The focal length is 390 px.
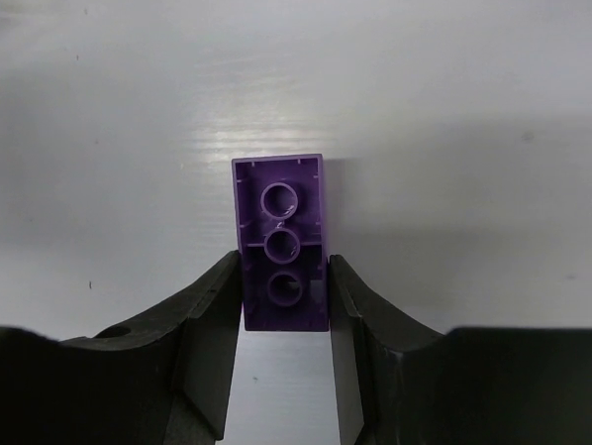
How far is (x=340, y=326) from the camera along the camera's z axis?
10.1cm

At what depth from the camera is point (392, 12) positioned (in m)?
0.152

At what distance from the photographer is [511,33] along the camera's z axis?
148mm

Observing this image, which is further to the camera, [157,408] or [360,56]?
[360,56]

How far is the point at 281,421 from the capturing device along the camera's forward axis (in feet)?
0.613

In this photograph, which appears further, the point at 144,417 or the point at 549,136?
the point at 549,136

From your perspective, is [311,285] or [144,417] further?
[311,285]

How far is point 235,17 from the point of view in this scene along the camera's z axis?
0.525 ft

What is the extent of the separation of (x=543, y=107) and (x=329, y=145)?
87 mm

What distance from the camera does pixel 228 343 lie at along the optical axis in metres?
0.115

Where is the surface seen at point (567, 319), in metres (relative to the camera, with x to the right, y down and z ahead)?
(0.116, 0.041, 0.163)

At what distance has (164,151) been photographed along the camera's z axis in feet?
0.567

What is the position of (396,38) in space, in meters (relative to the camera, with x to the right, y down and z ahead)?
(0.040, -0.074, 0.154)

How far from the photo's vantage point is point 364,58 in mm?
156

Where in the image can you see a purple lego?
(279, 207)

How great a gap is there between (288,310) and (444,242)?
7.5 cm

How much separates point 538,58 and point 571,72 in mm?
14

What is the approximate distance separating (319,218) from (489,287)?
3.39 inches
